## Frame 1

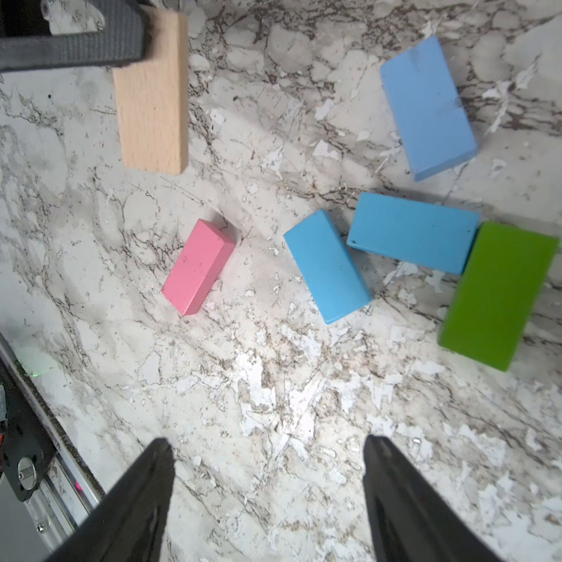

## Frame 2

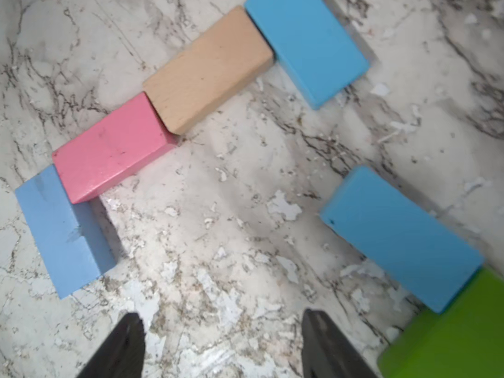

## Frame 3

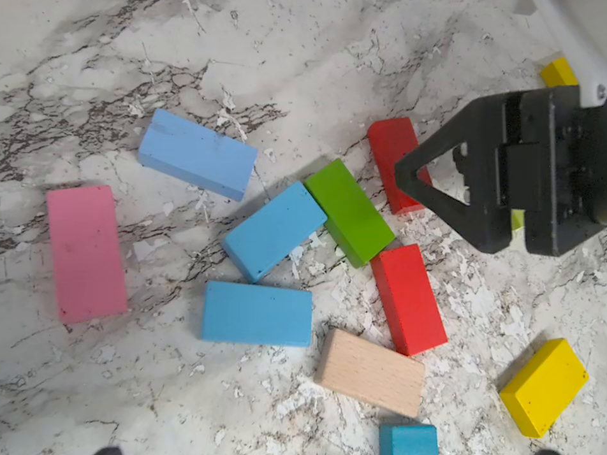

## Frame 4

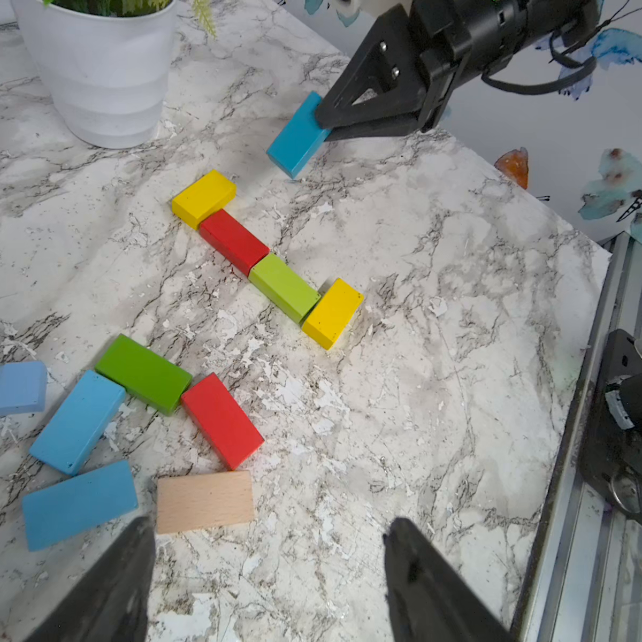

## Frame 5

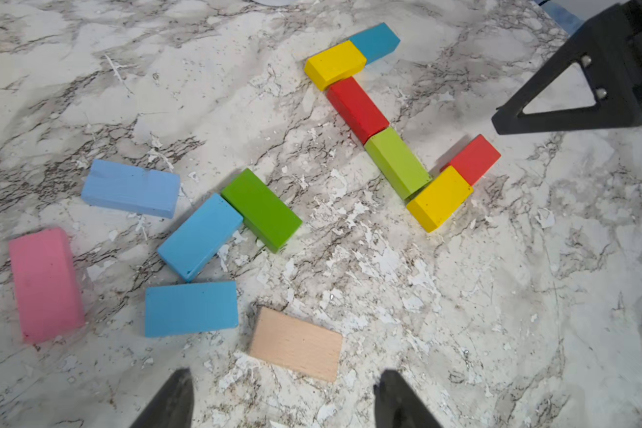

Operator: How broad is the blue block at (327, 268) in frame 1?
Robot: 1.2 inches
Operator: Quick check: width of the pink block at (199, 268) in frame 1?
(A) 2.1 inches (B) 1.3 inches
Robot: (B) 1.3 inches
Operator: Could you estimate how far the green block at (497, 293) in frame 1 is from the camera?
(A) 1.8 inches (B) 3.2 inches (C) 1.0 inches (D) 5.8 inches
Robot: (D) 5.8 inches
